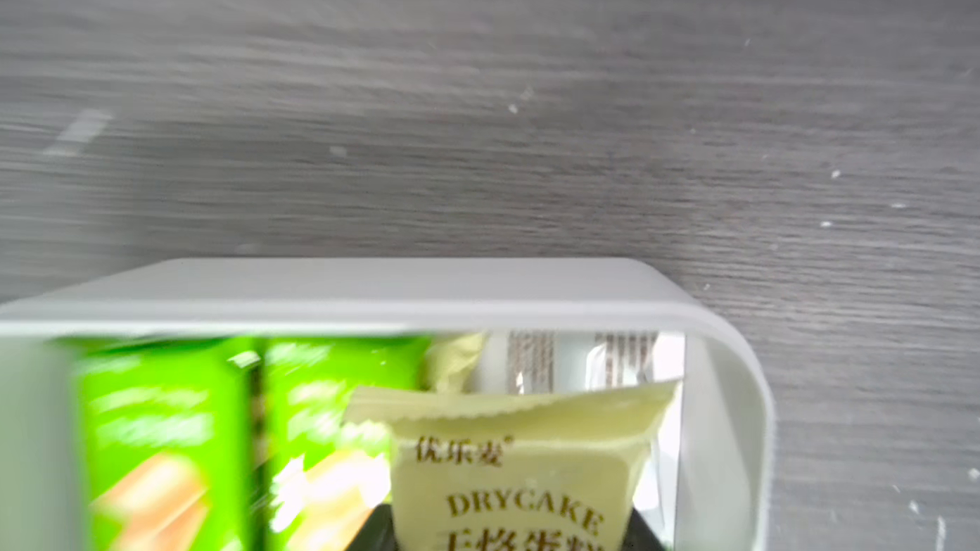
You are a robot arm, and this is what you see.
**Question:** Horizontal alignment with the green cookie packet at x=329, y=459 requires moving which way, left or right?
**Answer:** left

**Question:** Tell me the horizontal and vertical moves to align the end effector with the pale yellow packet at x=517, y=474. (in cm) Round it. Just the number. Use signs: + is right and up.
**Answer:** (+0, +3)

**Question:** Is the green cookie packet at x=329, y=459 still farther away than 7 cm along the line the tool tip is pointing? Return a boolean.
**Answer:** false

